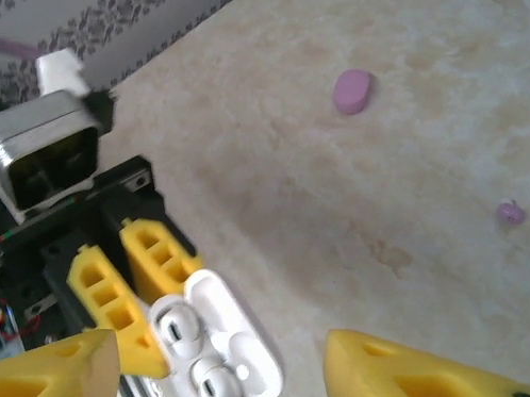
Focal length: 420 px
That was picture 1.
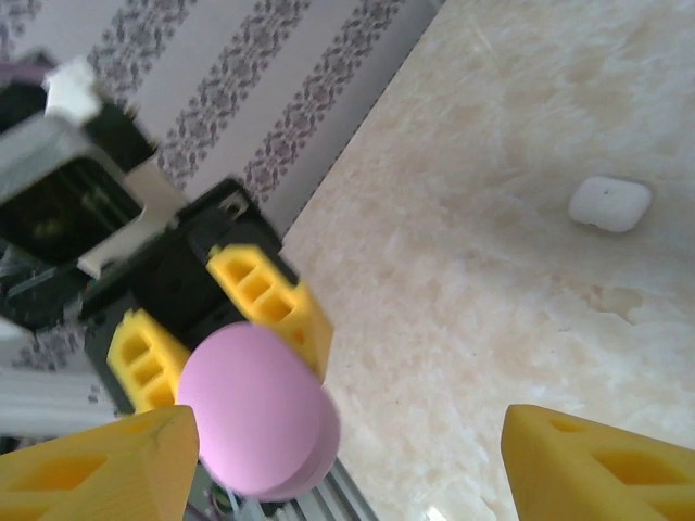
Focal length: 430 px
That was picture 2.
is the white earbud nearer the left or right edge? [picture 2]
Right.
